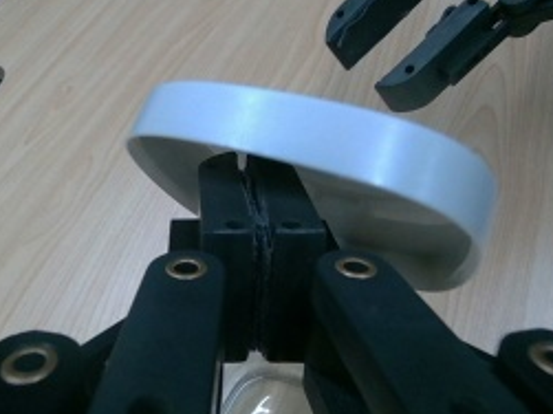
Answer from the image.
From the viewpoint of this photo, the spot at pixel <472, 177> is 0.099 metres away.
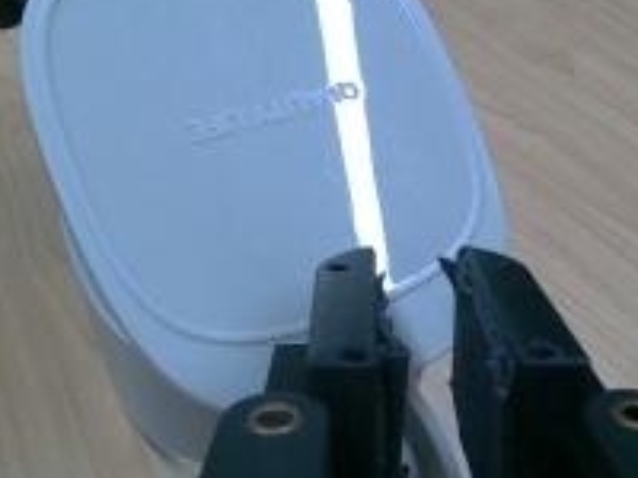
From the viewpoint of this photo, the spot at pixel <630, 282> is 0.276 metres away.
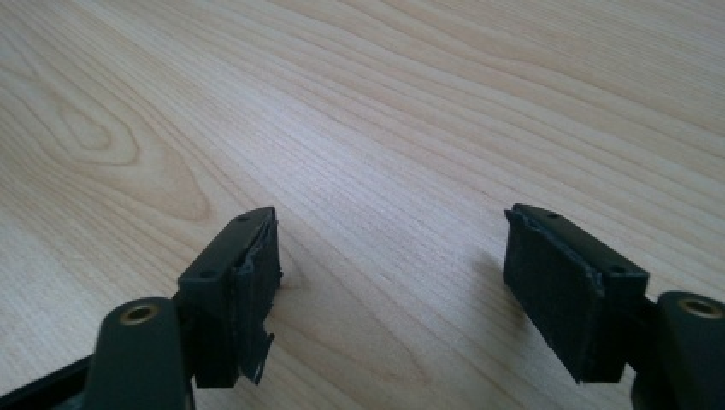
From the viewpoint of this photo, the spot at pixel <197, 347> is 0.063 metres away.
